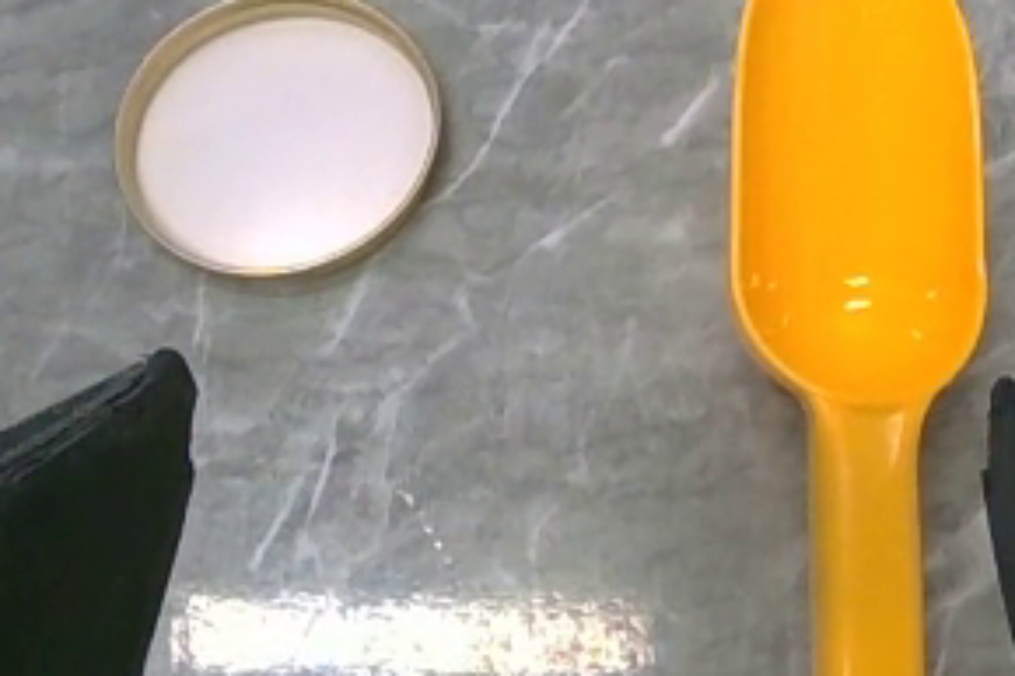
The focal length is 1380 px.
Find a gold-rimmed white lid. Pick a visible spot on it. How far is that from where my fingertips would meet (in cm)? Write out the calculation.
Where the fingertips would meet: at (588, 403), depth ≈ 14.9 cm
Gold-rimmed white lid: at (278, 117), depth ≈ 37.1 cm
Forward = object depth - fingertip depth = 37.1 - 14.9 = 22.2 cm
Right of the fingertips ≈ -9.3 cm
Down from the fingertips ≈ -5.1 cm
Total distance = sqrt(forward^2 + right^2 + down^2) = sqrt(22.2^2 + (-9.3)^2 + (-5.1)^2) = 24.6 cm
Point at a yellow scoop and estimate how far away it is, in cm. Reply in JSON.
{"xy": [862, 292], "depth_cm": 32.3}
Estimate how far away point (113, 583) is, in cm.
12.7
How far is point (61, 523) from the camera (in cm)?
11.5
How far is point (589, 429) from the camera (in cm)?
33.9
